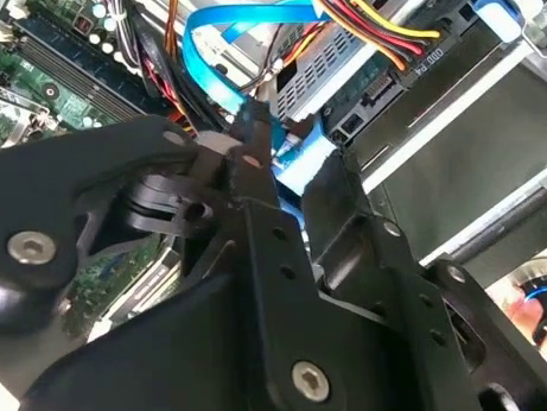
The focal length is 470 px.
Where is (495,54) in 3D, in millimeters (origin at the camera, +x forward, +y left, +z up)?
(165, -79, 54)

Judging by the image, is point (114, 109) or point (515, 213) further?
point (114, 109)

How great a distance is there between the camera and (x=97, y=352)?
0.201 feet

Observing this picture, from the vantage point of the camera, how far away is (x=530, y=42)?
0.159 meters

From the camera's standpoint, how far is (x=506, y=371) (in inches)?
3.81

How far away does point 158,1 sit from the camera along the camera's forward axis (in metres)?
0.291

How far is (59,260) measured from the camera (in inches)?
2.61

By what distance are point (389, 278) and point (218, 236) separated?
36mm

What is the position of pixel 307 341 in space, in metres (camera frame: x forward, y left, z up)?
(0.070, -0.005, -0.020)

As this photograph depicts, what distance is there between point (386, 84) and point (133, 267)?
0.234 metres

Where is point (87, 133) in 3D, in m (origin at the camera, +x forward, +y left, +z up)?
(0.093, 0.037, 0.014)

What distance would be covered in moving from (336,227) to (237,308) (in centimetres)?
5.3

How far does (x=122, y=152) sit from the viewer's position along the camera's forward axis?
9.3cm

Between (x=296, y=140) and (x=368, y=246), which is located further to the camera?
(x=296, y=140)

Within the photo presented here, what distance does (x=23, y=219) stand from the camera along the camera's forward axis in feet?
0.226

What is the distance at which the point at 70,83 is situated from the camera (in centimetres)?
29.8

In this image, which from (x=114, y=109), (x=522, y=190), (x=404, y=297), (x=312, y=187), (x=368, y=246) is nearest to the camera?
(x=404, y=297)

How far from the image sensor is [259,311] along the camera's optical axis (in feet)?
0.234

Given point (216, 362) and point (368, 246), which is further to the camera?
point (368, 246)

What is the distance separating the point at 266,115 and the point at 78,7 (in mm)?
202

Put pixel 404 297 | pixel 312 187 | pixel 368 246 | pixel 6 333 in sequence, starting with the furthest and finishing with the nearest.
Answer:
pixel 312 187
pixel 368 246
pixel 404 297
pixel 6 333

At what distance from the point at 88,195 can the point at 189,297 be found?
26 millimetres

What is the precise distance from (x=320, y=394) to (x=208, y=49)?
0.226 metres
